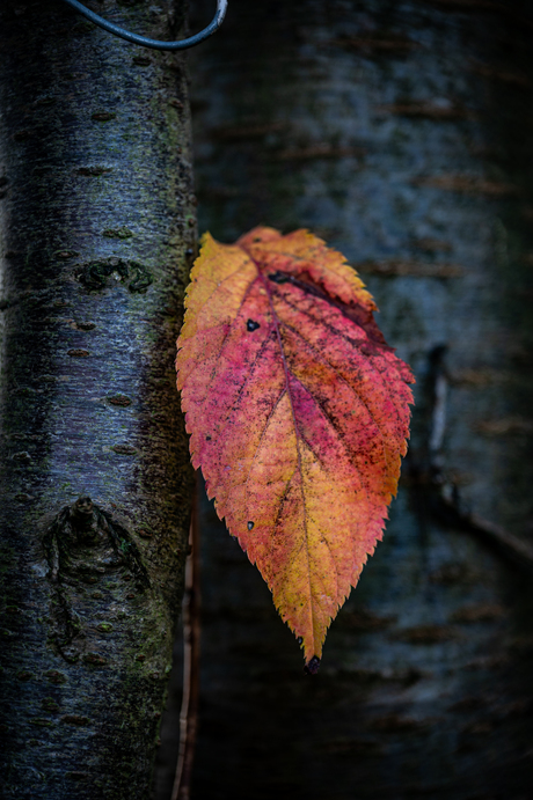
**how far between the dark bark knot at pixel [86, 570] and the spot at pixel [323, 408]
a. 5.7cm
b. 57.2cm
c. 26.4cm
d. 12.2cm**
a. 5.7cm

**what depth is the autumn leaf at pixel [294, 416] at
a. 9.4cm
b. 13.8cm
c. 6.4cm
d. 4.3cm**
b. 13.8cm

**What is the direct line distance between the spot at pixel [103, 148] and the autumn leaf at pixel [294, 416]?
a. 6.9cm
b. 37.6cm
c. 12.2cm
d. 21.4cm**
a. 6.9cm

**For this image, determine the depth of the dark bark knot at pixel [86, 570].
a. 19.2cm
b. 41.0cm
c. 13.2cm
d. 28.1cm**
c. 13.2cm

**Could you tell me how far apart the spot at pixel [158, 7] and the spot at pixel [154, 501] really are?
a. 22.1cm
b. 10.5cm**
b. 10.5cm

**Find the depth of the spot at pixel [103, 148].
a. 6.4cm
b. 14.3cm
c. 9.6cm
d. 4.3cm**
b. 14.3cm

**Camera distance of the spot at pixel [158, 7]?
a. 22.5cm
b. 14.6cm**
b. 14.6cm

